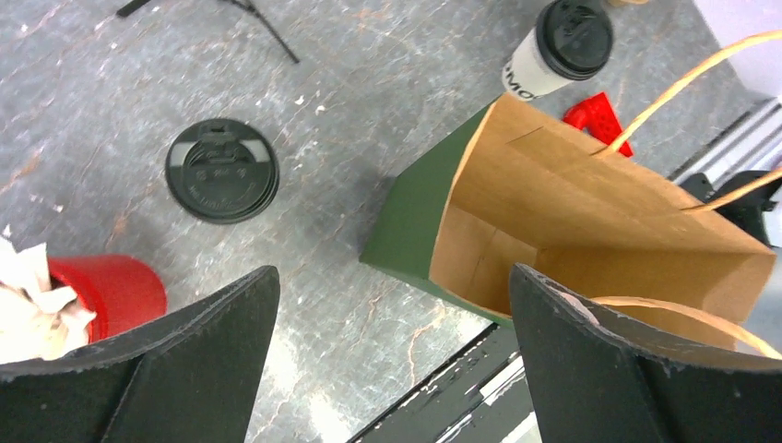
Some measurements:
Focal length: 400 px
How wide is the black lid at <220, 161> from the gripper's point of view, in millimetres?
84
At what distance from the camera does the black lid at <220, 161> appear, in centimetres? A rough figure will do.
33
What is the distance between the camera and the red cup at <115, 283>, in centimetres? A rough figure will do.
32
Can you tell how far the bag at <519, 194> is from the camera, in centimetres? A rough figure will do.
34
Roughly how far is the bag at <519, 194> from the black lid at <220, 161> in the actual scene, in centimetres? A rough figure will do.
25
